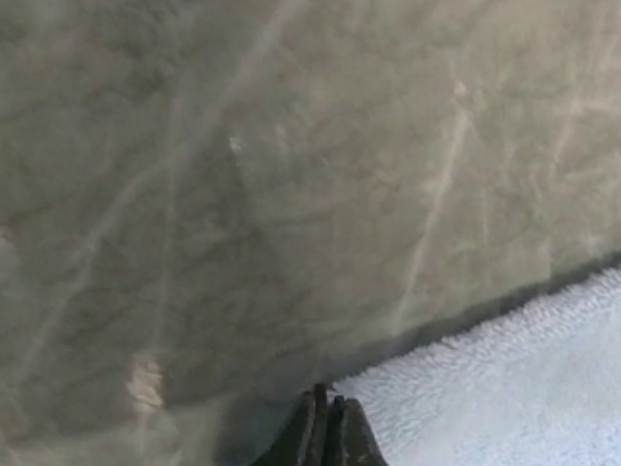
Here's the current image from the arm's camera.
Seen from the camera, of the spot at pixel (354, 65) and the spot at pixel (560, 350) the further one is the spot at pixel (560, 350).
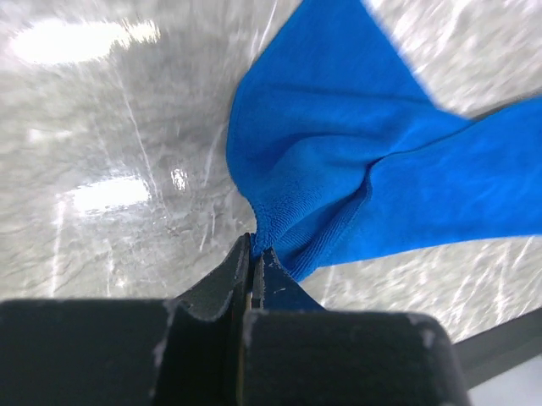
Seen from the camera, of the spot at pixel (456, 334) and the spot at pixel (402, 172) the further one is the spot at pixel (456, 334).
